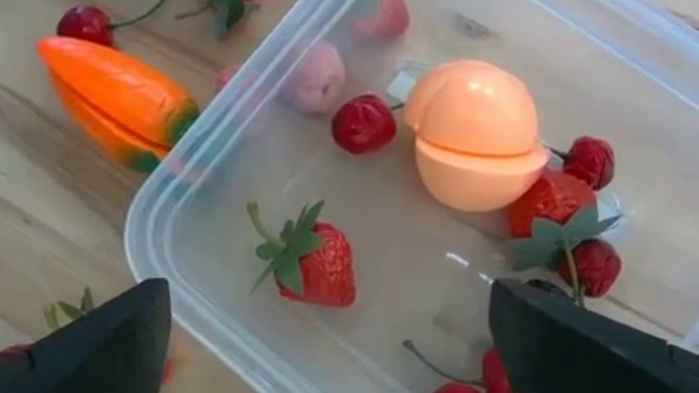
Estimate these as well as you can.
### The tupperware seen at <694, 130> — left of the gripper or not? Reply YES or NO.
NO

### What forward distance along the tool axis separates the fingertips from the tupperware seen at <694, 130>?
Around 15.1 centimeters

